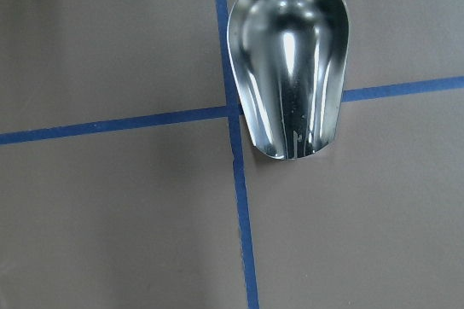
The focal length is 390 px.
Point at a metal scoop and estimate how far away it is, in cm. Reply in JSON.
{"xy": [287, 30], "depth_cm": 31.6}
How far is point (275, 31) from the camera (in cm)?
31.7
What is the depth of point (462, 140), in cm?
34.4
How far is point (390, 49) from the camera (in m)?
0.348
